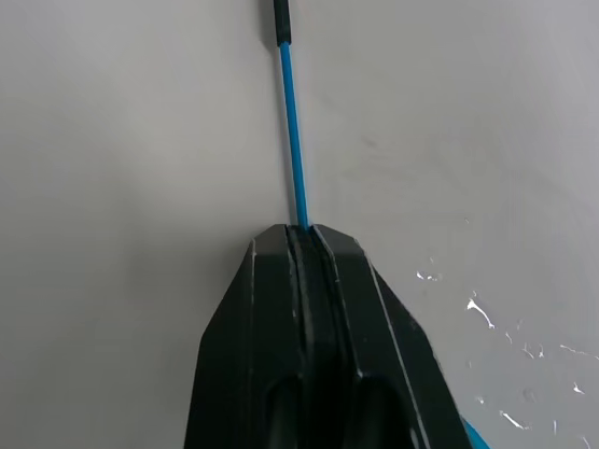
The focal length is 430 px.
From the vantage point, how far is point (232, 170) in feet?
0.32

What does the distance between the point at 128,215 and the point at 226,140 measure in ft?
0.09

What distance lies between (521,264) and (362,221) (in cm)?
4.5

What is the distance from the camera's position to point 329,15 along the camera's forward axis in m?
0.10

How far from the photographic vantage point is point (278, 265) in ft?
0.23

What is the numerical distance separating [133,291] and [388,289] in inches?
2.26

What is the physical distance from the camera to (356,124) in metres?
0.10

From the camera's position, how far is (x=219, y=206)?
0.10m

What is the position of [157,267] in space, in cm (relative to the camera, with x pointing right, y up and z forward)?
(-3.3, -1.0, 9.6)

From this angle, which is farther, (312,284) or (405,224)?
(405,224)

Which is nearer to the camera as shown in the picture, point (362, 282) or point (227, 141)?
point (362, 282)

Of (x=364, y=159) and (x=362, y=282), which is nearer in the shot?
(x=362, y=282)

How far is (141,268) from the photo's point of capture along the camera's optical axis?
0.10 metres

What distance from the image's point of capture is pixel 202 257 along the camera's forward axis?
0.10m

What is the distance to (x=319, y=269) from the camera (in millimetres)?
74

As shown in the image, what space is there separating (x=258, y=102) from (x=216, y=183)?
0.84 inches

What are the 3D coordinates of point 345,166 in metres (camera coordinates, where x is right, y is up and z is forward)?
(0.011, 0.014, 0.103)

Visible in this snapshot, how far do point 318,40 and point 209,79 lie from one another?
0.092 ft

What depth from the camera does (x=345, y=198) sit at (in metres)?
0.10

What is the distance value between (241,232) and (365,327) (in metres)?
0.04

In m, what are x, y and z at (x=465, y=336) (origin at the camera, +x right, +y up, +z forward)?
(0.042, -0.029, 0.109)
